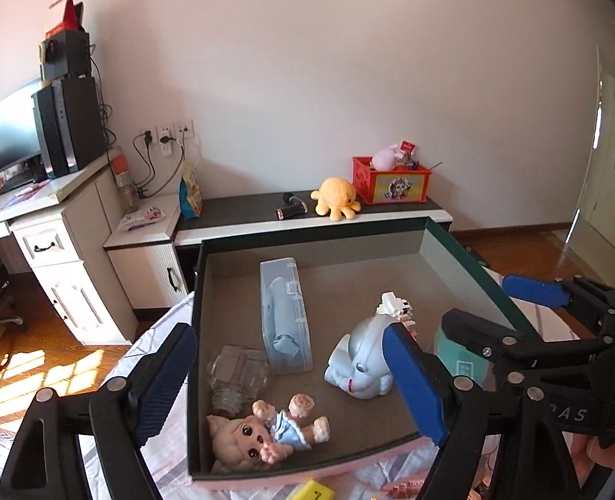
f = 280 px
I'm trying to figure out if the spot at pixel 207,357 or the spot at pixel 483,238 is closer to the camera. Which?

The spot at pixel 207,357

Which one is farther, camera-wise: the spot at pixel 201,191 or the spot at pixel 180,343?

The spot at pixel 201,191

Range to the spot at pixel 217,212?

115.0 cm

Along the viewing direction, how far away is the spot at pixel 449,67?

111.8 cm

